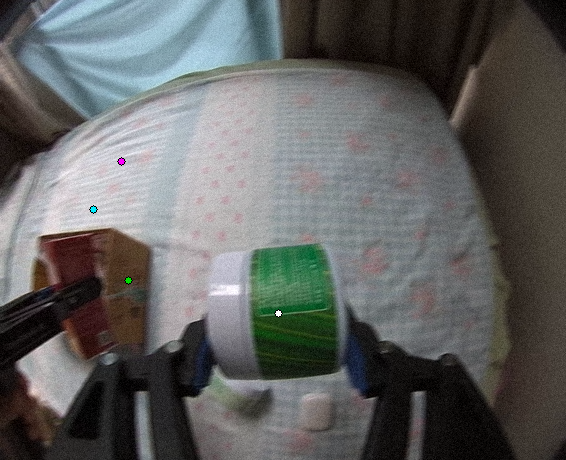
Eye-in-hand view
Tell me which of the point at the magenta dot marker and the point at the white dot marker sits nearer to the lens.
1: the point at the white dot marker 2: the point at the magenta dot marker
1
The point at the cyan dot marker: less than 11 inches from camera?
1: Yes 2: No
2
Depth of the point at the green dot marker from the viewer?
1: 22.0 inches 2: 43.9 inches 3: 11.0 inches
3
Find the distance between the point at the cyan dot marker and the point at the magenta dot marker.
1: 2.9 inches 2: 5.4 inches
2
